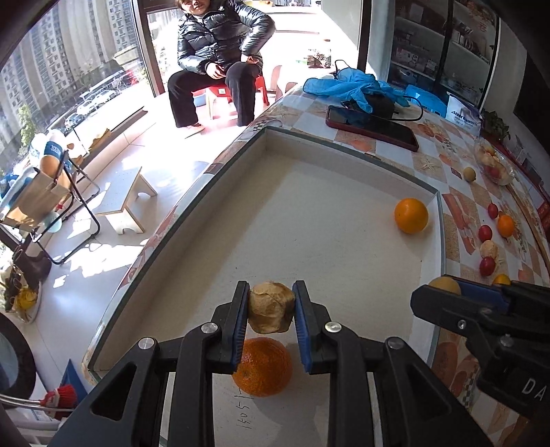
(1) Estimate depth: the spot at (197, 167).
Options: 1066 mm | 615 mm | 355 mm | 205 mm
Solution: 1066 mm
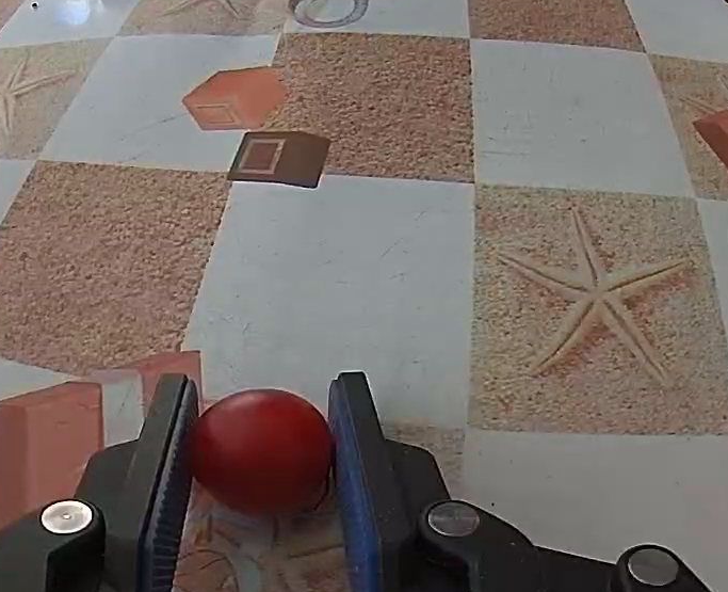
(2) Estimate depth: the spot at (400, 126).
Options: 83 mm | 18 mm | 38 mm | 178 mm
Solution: 178 mm
